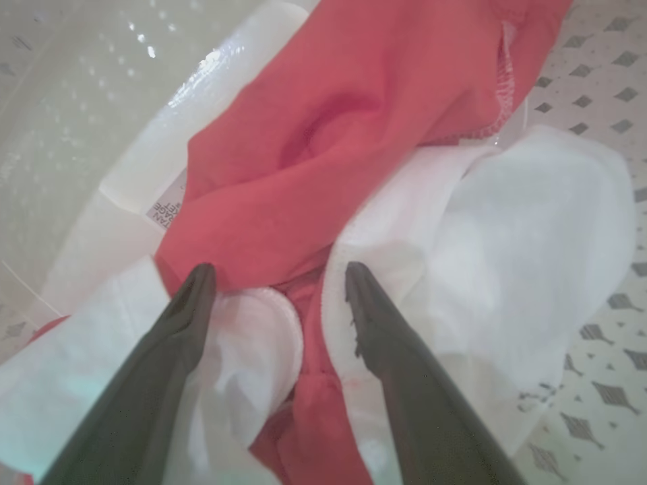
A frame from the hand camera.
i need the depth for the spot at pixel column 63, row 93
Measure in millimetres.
121 mm.
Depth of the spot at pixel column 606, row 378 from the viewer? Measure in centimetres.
10.2 cm.
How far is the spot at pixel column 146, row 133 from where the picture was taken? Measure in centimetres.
14.4 cm.
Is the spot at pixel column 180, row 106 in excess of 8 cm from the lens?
Yes.
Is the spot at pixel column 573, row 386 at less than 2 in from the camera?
No.
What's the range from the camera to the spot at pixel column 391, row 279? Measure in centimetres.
10.7 cm.
